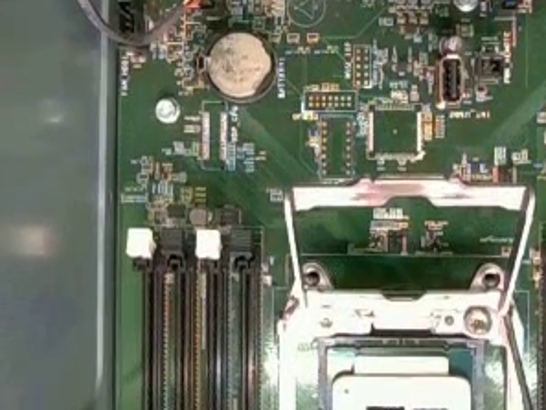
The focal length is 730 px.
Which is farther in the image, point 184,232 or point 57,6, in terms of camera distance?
point 184,232

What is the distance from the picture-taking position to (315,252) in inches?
9.12

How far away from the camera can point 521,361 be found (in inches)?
8.77

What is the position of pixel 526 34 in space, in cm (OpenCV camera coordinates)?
(7.9, -5.3, 21.7)

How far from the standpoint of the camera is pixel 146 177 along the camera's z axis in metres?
0.238

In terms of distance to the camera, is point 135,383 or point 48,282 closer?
point 48,282

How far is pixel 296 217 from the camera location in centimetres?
23.0

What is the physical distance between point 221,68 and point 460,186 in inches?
3.24

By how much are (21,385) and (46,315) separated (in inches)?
0.78

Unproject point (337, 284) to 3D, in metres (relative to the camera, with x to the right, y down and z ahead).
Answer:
(0.021, 0.025, 0.232)

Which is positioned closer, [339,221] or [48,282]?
[48,282]

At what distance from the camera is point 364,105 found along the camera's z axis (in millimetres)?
226

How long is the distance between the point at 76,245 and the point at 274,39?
86mm

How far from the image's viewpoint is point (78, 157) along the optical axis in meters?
0.218

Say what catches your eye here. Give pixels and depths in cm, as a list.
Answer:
- cpu cover (409, 195): 22.6 cm

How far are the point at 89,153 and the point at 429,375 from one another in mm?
123

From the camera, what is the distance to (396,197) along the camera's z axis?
8.88 inches

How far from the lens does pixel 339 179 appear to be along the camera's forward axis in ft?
0.746
